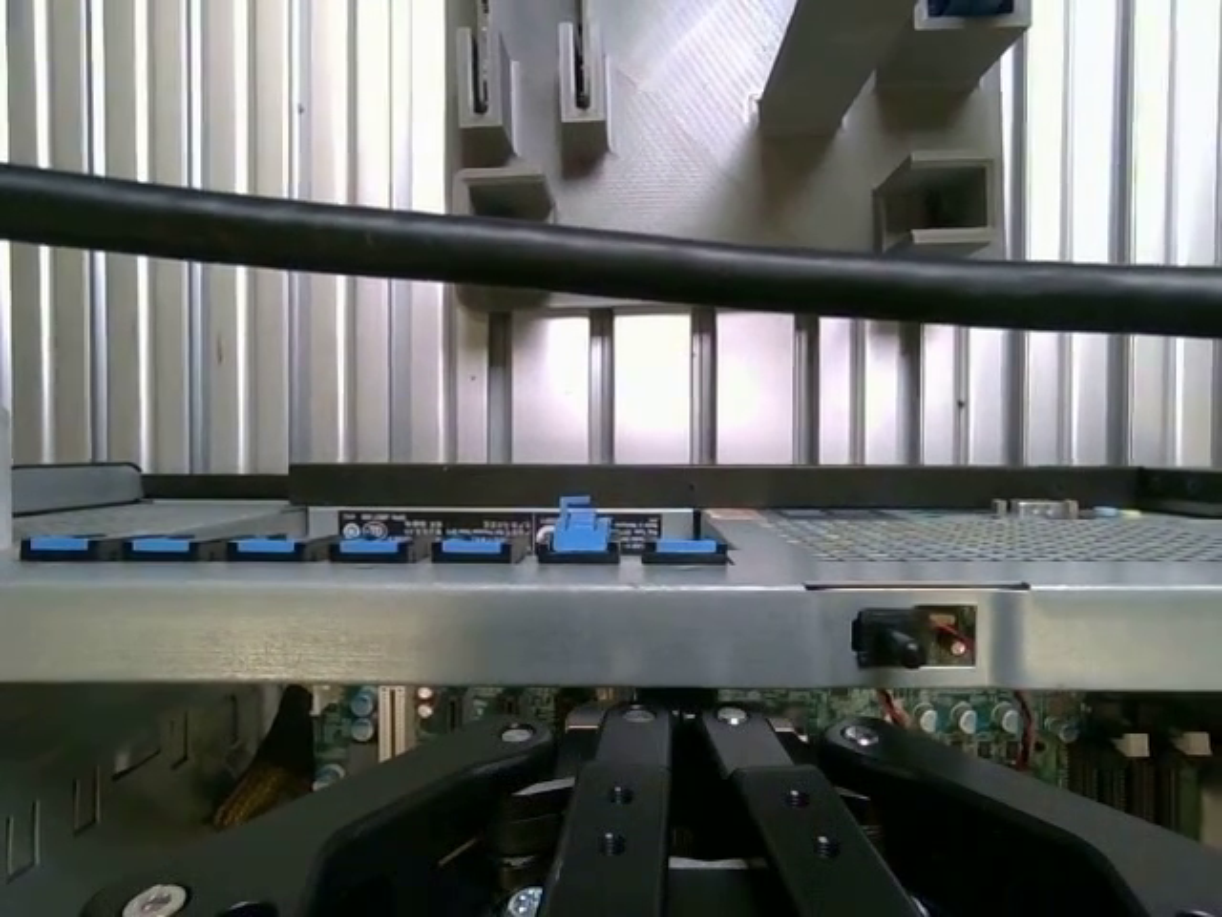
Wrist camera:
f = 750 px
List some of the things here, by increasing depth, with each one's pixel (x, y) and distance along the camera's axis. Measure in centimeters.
- blue plastic clip: [52, 543], 14.3 cm
- blue plastic clip: [140, 545], 14.3 cm
- blue plastic clip: [489, 547], 14.3 cm
- blue plastic clip: [254, 545], 14.4 cm
- blue plastic clip: [367, 547], 14.4 cm
- blue plastic clip: [579, 528], 15.1 cm
- green circuit board: [986, 725], 26.7 cm

